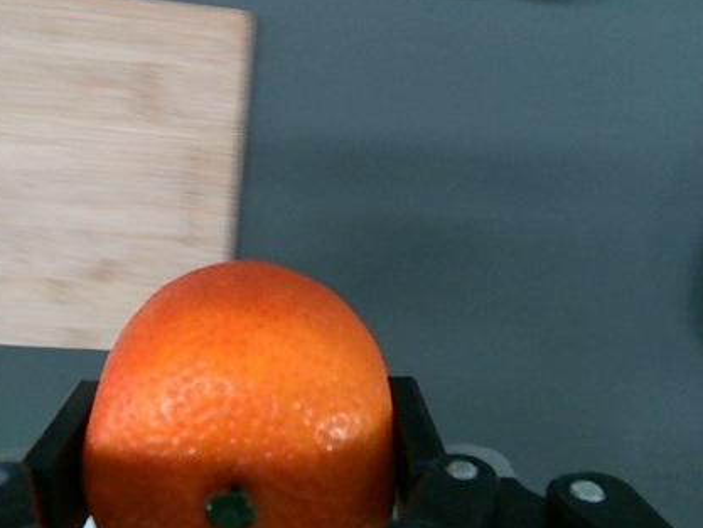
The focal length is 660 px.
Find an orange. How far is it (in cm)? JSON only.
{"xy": [238, 451], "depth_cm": 11.9}
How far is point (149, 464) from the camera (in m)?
0.120
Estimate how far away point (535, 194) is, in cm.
45.7
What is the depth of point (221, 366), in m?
0.124
